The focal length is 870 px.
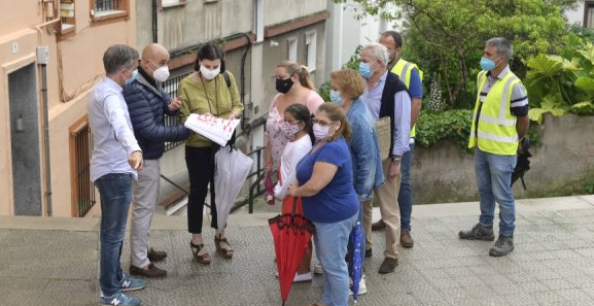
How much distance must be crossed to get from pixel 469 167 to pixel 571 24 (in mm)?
20656

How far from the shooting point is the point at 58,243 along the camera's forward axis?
7013mm

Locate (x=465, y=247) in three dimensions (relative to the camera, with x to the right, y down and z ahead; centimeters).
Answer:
(152, 85, 780)

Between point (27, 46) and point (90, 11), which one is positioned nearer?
point (27, 46)

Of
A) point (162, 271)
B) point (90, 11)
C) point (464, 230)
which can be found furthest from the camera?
point (90, 11)

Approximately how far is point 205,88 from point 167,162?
9.57 m

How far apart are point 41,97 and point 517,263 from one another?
5.66 m

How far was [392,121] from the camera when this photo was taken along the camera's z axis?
22.8ft

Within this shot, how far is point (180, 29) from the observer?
54.3 feet

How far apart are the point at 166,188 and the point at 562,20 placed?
7753mm

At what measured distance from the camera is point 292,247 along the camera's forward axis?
5927 millimetres

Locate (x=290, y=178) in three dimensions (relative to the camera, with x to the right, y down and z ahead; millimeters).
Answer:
(-42, 176, 5947)

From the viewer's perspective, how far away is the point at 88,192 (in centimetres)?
1198

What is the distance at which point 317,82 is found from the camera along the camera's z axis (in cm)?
2894

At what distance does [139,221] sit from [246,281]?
95 centimetres

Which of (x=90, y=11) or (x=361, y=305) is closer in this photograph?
(x=361, y=305)

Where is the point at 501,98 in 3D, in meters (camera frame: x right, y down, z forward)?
(1.74, -0.46, 7.37)

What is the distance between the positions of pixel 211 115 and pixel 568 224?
415 centimetres

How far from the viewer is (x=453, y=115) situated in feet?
43.7

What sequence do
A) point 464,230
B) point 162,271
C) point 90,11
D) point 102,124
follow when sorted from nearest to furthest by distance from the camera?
point 102,124, point 162,271, point 464,230, point 90,11

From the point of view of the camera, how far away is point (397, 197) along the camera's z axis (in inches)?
289

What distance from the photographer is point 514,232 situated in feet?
27.0
